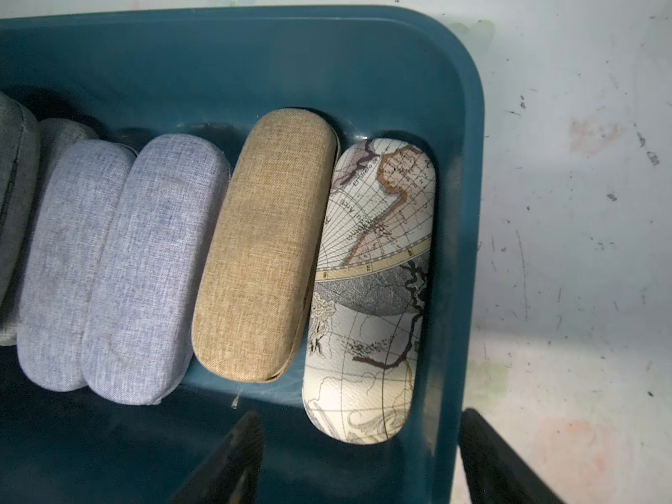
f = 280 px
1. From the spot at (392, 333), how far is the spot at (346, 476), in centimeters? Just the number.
8.8
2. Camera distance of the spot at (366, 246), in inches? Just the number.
6.0
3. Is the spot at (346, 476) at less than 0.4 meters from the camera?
Yes.
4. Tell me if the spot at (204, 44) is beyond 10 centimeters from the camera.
Yes.
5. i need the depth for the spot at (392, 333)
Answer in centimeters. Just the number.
14.3
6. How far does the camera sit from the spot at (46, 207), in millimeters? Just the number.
200
